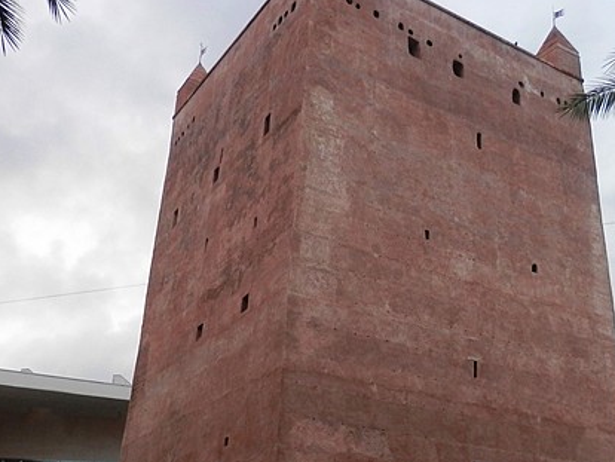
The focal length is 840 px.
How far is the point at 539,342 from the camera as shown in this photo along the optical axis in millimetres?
24139

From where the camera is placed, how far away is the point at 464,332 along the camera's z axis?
74.9 feet

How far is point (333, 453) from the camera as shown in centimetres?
1936

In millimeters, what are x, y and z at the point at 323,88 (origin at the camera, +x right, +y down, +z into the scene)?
(460, -3925, 23734)

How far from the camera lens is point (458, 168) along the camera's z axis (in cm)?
2523

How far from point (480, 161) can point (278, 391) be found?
34.7 feet

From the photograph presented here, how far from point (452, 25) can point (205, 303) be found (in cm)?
1200

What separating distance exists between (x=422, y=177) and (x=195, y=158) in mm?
9856

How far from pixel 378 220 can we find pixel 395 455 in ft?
21.0

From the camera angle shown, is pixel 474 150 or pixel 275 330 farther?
pixel 474 150

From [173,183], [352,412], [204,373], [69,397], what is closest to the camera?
[352,412]

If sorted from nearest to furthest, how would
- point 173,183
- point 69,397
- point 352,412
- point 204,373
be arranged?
point 352,412 → point 204,373 → point 173,183 → point 69,397

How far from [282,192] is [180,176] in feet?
32.7

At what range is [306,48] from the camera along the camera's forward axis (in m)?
24.2

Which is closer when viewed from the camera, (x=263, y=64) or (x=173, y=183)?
(x=263, y=64)

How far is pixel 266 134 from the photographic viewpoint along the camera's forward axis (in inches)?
988

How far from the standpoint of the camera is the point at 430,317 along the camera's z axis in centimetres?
2245

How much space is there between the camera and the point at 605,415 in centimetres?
2436

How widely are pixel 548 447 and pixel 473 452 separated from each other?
2785 mm

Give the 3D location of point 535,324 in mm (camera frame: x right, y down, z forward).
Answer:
(6750, 2754, 24317)

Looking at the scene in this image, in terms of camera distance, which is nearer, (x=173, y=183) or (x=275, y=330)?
(x=275, y=330)

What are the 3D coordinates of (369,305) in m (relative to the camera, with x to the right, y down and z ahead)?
(1.59, 1.92, 21.61)

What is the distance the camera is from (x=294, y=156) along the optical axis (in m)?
22.7
